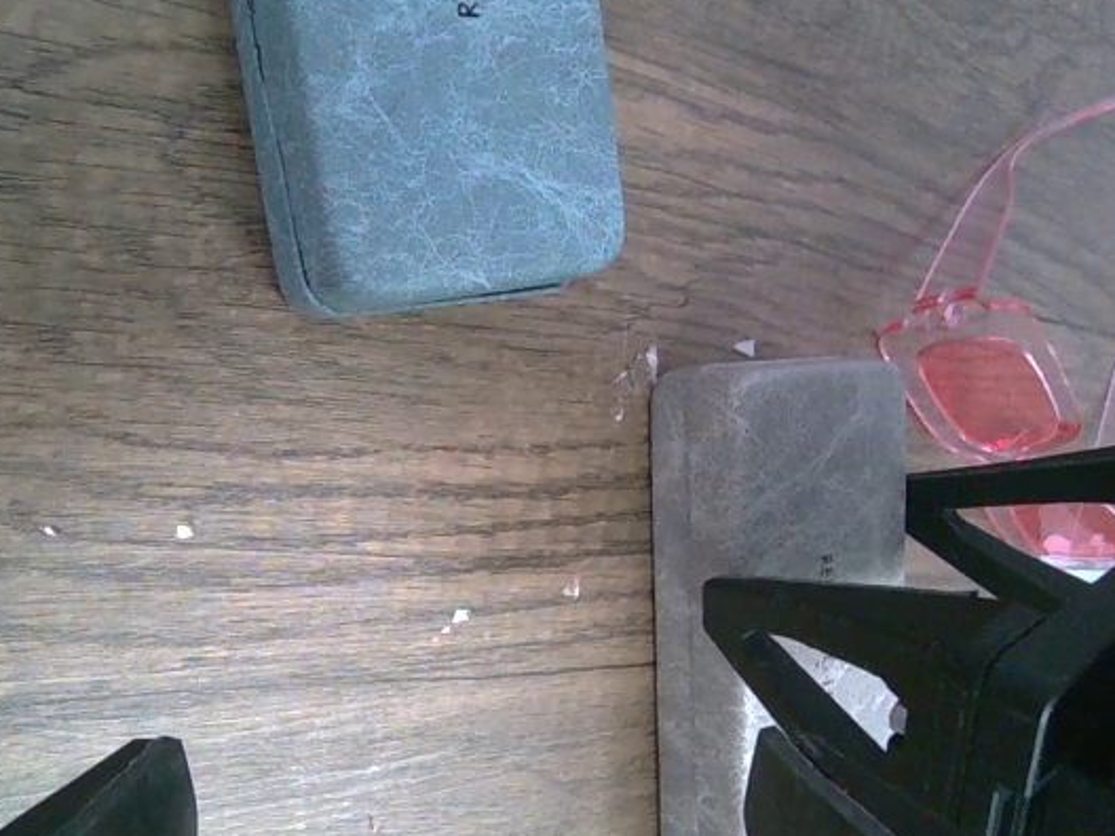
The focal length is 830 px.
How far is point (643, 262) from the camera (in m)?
0.22
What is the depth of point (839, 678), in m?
0.22
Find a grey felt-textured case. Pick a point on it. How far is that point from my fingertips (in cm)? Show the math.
Where the fingertips would meet: at (472, 783), depth: about 9.5 cm
Grey felt-textured case: at (431, 106), depth: about 14.7 cm
Forward = object depth - fingertip depth = 14.7 - 9.5 = 5.2 cm
Right of the fingertips: about -0.7 cm
Down from the fingertips: about -10.2 cm
Total distance = sqrt(forward^2 + right^2 + down^2) = sqrt(5.2^2 + (-0.7)^2 + (-10.2)^2) = 11.5 cm
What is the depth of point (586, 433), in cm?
21.5
